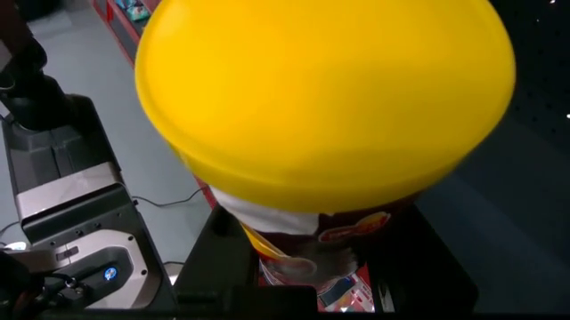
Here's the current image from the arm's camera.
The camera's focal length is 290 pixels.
real distance the spot at 550,184 to the spot at 118,96 (cm): 191
which nearer the spot at 118,96 or the spot at 519,15: spot at 519,15
distance camera to the spot at 545,261 (cm): 29
